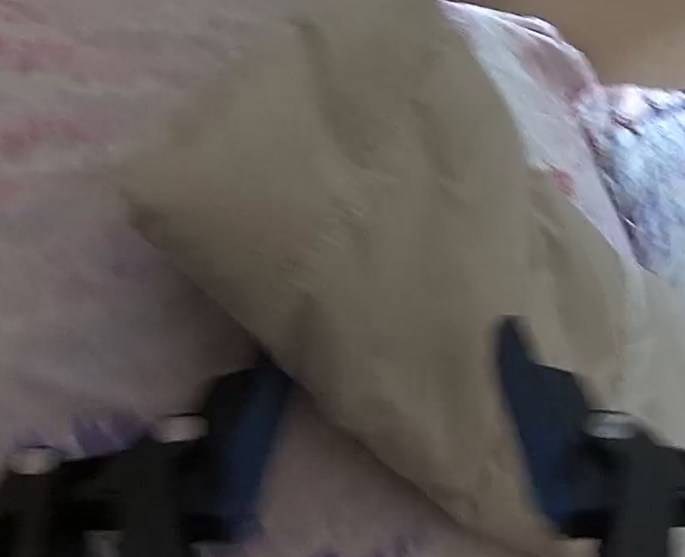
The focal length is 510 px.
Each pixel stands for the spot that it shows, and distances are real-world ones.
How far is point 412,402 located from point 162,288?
62 mm

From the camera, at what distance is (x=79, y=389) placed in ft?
0.301

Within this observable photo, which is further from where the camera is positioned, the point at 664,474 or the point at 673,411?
the point at 673,411

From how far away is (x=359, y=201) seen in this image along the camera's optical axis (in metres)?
0.108

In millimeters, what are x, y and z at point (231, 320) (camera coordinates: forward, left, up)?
(118, 26, -10)

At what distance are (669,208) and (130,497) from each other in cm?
40.5

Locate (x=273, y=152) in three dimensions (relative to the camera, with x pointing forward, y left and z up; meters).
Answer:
(0.096, 0.013, 0.024)

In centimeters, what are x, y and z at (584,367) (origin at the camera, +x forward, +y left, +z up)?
(18.9, -9.5, -3.8)

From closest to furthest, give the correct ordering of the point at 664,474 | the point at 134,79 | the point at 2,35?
the point at 664,474
the point at 2,35
the point at 134,79

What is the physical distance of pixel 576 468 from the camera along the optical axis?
2.95 inches

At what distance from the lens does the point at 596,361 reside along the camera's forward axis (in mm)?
197

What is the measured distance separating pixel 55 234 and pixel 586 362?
0.621 feet

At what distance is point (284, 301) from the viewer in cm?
9.9

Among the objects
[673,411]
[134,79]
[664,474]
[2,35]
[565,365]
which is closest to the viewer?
[664,474]

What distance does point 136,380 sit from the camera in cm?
10.0

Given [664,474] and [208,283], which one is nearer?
[664,474]

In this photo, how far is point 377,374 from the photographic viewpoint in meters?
0.112

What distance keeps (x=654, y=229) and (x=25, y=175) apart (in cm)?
40.7

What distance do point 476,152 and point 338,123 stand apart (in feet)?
0.165

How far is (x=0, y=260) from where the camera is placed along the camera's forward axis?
0.276 feet

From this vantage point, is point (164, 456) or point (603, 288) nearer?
point (164, 456)

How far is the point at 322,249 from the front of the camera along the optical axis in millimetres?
100

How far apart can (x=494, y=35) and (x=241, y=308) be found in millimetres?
248
